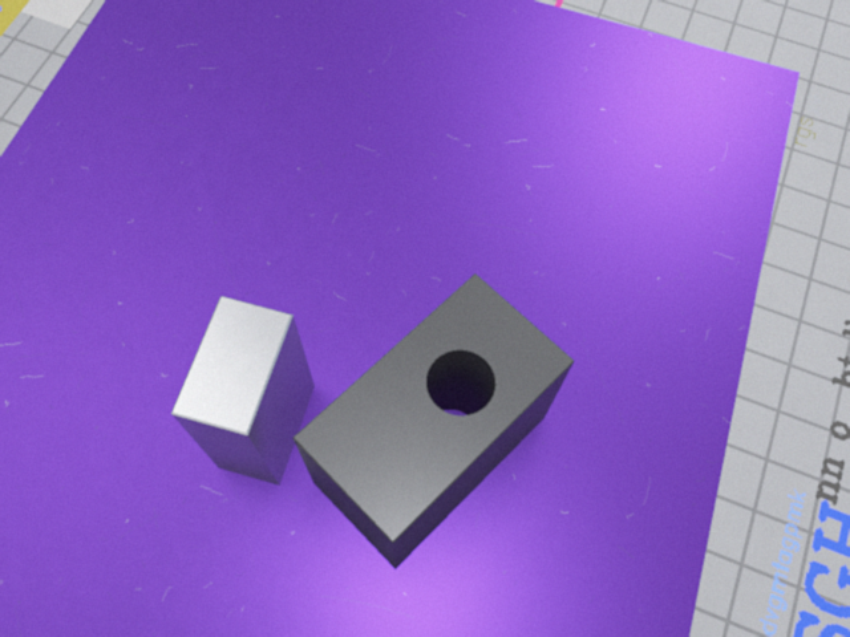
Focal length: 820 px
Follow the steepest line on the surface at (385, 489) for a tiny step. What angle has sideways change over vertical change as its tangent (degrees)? Approx. 90 degrees
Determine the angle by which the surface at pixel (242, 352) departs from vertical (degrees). Approx. 90 degrees
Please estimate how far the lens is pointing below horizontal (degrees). Approx. 66 degrees
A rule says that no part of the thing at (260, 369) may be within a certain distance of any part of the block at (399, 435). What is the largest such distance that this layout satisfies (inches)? Approx. 0.6 inches
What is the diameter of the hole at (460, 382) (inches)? Approx. 1.1 inches
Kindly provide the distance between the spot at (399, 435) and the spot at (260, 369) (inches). Approx. 2.3 inches
